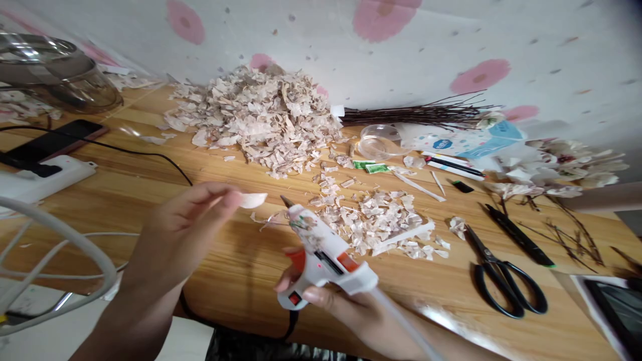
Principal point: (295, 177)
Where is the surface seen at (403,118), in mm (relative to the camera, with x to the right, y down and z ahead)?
(243, -176, 357)

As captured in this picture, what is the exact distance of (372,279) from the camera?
12.0cm

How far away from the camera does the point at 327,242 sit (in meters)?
0.136

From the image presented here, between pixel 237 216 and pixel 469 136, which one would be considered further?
pixel 469 136

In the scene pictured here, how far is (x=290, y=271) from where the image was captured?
0.526 ft

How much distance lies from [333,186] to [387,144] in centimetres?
21.0

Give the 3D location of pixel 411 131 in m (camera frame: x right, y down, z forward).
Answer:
(0.260, -0.137, 0.354)

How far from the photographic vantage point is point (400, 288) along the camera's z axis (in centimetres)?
24.2

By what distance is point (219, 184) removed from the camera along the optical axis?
0.444ft

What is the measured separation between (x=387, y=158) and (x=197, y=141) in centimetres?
43.4

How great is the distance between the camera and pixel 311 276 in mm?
141

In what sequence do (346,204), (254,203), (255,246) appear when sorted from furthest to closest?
(346,204), (255,246), (254,203)

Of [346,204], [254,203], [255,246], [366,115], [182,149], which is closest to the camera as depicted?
[254,203]

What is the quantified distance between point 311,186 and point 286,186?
0.050 meters

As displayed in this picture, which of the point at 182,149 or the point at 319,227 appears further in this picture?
the point at 182,149

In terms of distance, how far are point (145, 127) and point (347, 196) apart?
562 mm

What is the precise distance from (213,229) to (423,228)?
0.338m

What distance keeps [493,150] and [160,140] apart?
742 millimetres

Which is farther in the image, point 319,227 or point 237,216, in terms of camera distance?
point 237,216

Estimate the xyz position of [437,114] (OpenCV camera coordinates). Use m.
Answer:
(0.313, -0.184, 0.349)

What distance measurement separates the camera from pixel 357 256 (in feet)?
0.835

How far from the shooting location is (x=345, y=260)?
5.34 inches

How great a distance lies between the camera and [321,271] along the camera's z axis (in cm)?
13.6
